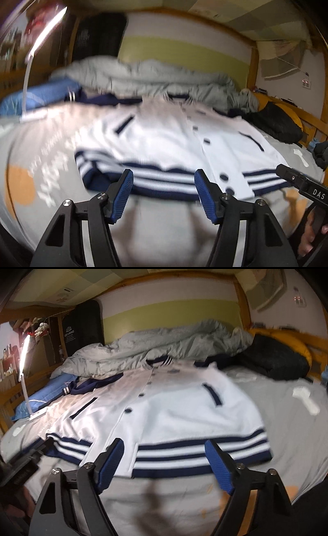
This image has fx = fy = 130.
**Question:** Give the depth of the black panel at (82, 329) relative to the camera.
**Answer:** ~92.9 centimeters.

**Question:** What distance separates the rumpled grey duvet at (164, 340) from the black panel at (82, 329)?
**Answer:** ~94.7 centimeters.

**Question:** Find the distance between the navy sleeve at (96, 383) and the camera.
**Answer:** ~54.4 centimeters.

